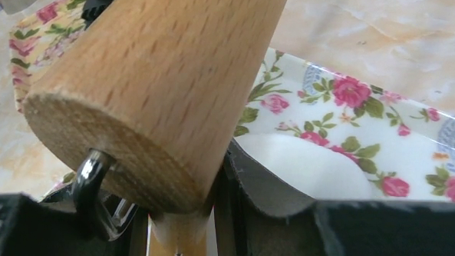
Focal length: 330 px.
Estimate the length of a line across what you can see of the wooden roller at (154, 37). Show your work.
Real span ≈ 4.8 cm
Edge pixels: (100, 15), (253, 79)
Span in the image = √((253 - 100)² + (79 - 15)²) = 166 px
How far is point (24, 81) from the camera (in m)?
0.364
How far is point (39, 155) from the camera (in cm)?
28.9
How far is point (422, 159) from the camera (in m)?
0.184
